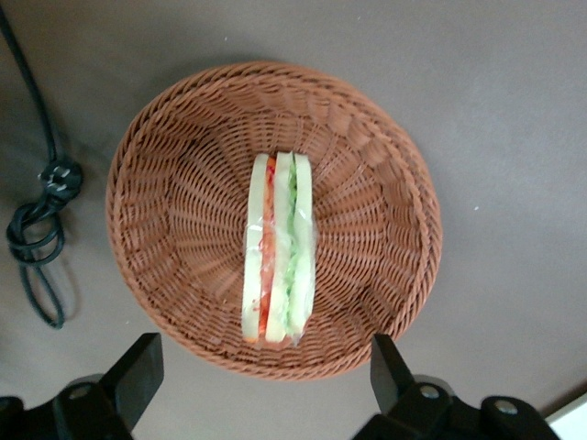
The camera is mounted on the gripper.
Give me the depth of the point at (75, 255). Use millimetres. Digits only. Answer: 407
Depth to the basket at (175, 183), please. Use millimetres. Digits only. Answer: 345
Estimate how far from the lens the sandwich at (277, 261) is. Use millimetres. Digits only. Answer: 261
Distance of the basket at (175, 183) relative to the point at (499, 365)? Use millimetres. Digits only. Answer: 384
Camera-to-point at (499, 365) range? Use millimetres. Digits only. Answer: 375
